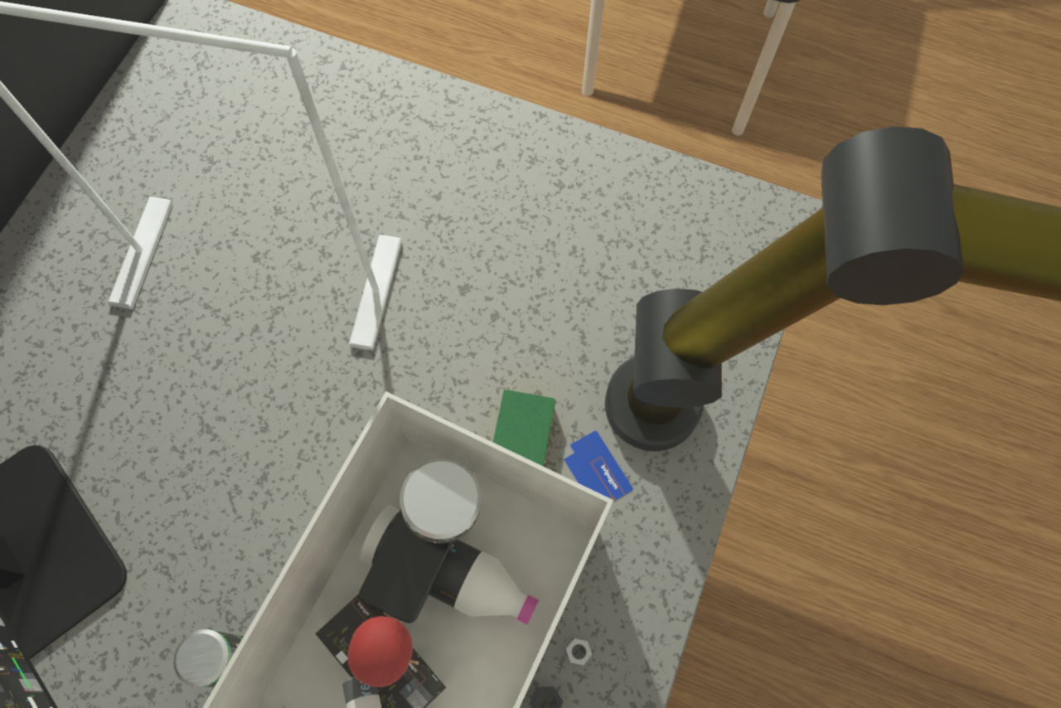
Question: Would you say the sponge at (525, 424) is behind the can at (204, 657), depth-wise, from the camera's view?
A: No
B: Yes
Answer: B

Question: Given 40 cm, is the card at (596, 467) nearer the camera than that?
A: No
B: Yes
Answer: A

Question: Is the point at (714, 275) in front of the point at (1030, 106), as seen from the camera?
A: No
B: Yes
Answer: B

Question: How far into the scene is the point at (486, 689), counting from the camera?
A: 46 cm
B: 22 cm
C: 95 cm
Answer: C

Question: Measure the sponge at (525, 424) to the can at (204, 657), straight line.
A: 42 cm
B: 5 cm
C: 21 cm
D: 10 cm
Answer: A

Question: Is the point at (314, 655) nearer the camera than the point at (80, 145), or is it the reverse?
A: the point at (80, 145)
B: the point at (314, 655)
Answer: B

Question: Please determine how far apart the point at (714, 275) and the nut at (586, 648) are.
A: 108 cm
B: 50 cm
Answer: B

